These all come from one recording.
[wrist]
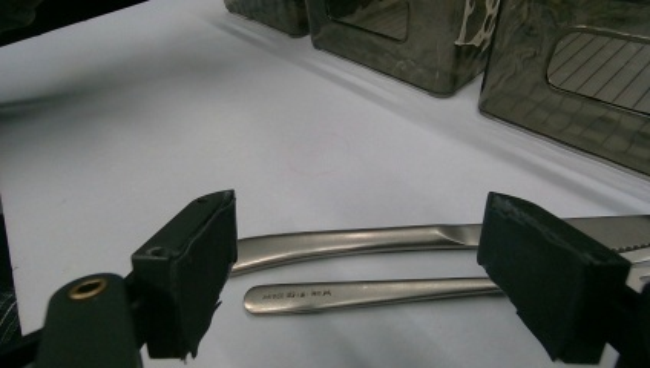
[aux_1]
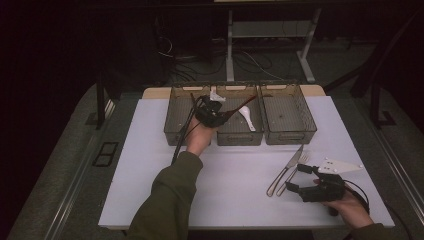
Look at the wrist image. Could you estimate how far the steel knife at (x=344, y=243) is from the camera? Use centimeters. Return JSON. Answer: {"estimate_cm": 15.5}
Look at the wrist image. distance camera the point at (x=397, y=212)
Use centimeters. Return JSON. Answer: {"estimate_cm": 16.5}
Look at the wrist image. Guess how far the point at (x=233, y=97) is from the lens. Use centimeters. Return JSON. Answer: {"estimate_cm": 26.7}
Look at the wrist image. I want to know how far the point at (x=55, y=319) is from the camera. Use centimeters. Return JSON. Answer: {"estimate_cm": 5.4}
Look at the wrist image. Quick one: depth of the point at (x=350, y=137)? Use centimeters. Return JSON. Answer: {"estimate_cm": 21.1}
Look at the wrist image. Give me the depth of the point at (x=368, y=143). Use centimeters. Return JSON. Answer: {"estimate_cm": 20.4}
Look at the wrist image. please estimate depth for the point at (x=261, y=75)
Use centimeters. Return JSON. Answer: {"estimate_cm": 28.5}
